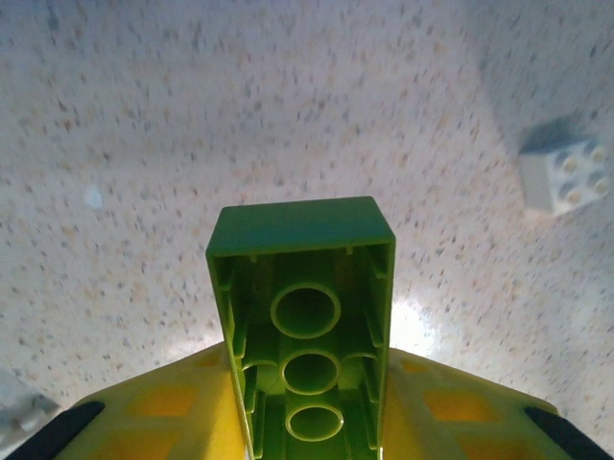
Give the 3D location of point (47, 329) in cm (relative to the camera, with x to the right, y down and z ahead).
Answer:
(-12.0, 4.6, 17.1)

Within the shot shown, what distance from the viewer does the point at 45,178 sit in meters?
0.158

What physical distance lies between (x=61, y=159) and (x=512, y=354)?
259 millimetres

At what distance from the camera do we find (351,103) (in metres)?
0.174

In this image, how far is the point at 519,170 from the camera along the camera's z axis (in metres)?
0.197

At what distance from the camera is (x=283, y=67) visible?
0.542 feet

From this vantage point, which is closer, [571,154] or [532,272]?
[571,154]

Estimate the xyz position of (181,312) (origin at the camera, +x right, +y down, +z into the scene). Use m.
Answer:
(-0.061, 0.041, 0.181)

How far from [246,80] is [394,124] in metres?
0.072

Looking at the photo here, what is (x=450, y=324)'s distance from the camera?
0.688 ft

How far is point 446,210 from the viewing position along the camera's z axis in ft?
0.637

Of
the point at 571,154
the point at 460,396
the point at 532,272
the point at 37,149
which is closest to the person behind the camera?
the point at 460,396

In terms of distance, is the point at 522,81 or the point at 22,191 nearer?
the point at 22,191

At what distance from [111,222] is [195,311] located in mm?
57

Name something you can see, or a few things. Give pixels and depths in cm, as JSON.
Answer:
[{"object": "lime green plastic studded brick", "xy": [305, 317], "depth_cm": 7.6}, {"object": "speckled counter", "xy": [191, 144], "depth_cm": 16.5}]

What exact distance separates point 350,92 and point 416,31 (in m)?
0.042

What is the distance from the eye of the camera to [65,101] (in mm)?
153

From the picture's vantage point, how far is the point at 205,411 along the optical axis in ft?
0.199
